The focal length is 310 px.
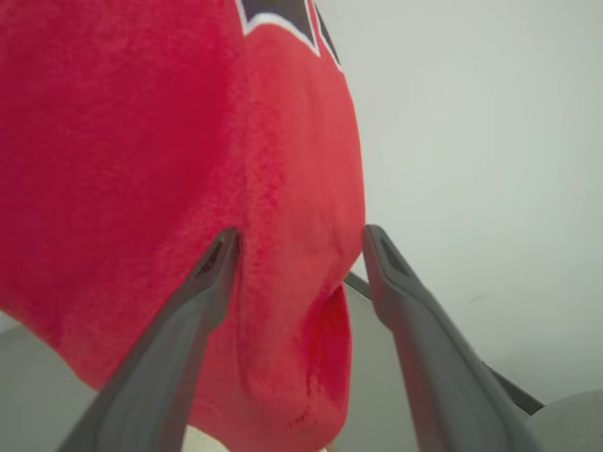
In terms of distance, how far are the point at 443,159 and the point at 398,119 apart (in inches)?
5.52

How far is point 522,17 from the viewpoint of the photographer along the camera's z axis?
539mm

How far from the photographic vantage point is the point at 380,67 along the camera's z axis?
0.718m

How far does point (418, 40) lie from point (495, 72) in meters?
0.168

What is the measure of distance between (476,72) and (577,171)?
25.2 centimetres

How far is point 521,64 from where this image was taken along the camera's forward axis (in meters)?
0.552

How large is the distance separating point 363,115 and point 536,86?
1.094ft

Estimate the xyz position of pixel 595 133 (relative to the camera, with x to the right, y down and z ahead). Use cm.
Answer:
(43.2, -13.6, 47.1)

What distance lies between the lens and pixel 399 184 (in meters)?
0.748

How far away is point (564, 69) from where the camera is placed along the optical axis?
0.509m

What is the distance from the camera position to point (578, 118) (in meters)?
0.490

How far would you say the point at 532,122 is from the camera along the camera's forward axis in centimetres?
53.4

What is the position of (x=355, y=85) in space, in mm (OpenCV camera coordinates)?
(127, -332, 767)

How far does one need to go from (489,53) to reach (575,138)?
212mm

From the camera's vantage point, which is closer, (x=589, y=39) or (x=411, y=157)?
(x=589, y=39)

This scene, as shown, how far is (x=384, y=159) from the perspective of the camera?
2.498 feet

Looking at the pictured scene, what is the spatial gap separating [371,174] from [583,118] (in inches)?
15.44

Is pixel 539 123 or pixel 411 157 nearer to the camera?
pixel 539 123

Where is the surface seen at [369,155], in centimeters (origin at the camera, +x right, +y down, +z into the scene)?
(16.4, -17.1, 77.8)

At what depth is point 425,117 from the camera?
67.9cm
